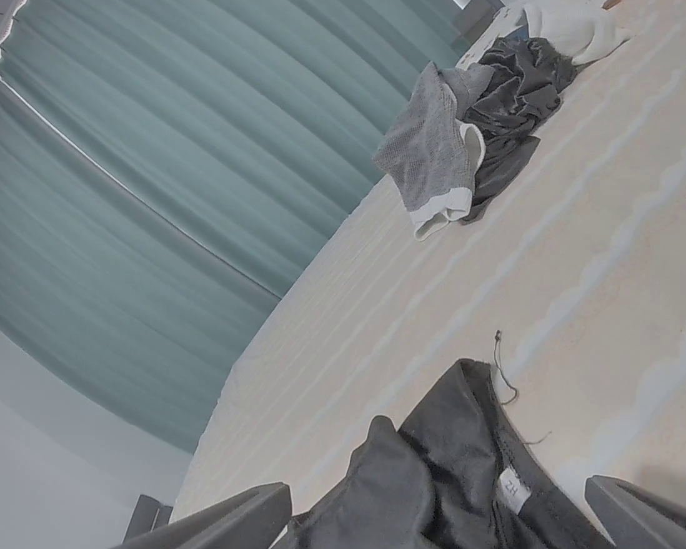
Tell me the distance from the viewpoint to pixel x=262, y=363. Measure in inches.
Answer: 35.1
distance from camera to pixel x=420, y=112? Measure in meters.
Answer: 0.409
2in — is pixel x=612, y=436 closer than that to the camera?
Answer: no
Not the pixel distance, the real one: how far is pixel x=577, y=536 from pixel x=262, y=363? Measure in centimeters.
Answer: 88.9
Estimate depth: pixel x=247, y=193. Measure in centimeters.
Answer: 162.9
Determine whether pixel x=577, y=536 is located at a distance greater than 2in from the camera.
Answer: yes
